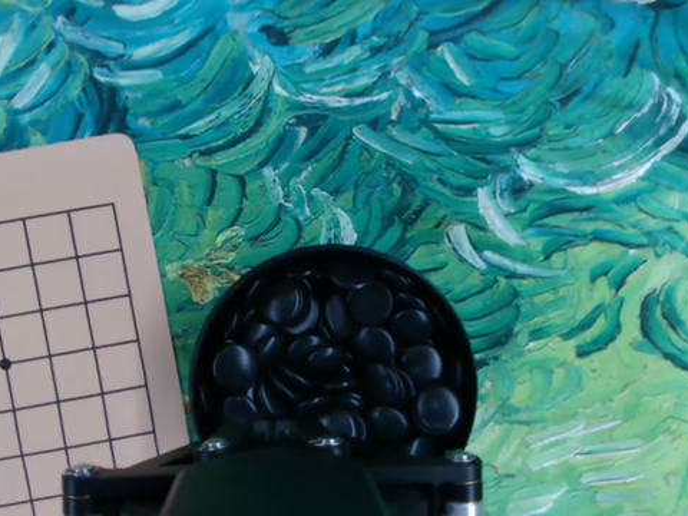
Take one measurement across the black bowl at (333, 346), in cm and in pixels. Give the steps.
Physical span ≈ 12.5 cm
Edge pixels: (200, 333), (471, 359)
Span in the image = sqrt((471 - 200)^2 + (359 - 333)^2) = 272 px
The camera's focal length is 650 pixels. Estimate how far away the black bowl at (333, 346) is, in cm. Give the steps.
Distance = focal length * physical span / span in the image = 650 * 12.5 / 272 = 29.9 cm
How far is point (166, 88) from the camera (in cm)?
33.3
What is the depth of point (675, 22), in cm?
33.4
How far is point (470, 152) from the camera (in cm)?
33.6
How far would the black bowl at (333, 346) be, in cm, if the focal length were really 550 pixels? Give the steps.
Distance = focal length * physical span / span in the image = 550 * 12.5 / 272 = 25.3 cm
